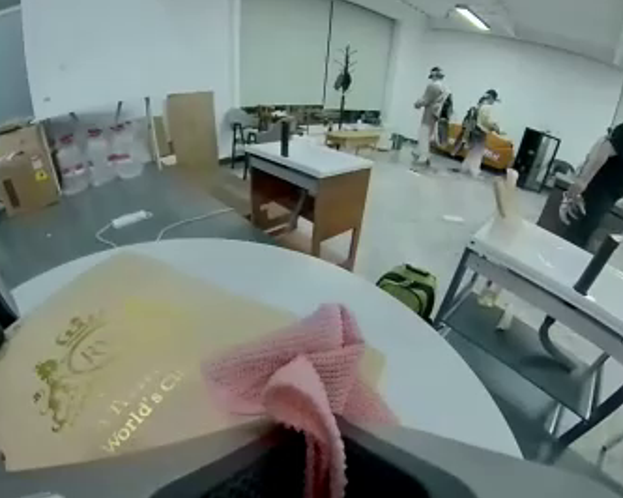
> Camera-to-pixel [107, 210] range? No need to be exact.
~6 feet
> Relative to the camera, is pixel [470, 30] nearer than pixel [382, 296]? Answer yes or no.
no
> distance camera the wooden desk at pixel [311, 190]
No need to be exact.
~4 feet
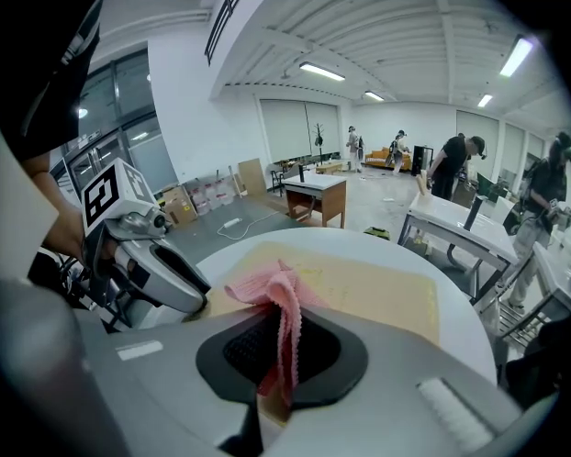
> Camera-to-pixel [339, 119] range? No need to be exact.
~15 feet
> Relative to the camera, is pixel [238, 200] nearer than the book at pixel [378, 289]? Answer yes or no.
no
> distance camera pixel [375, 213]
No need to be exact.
~7 feet
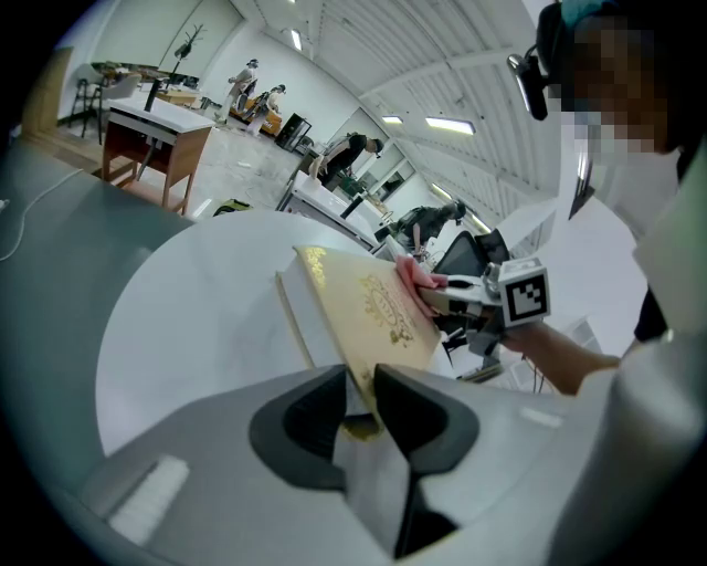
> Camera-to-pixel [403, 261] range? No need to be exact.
~1 foot
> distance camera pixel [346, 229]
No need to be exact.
~4 feet
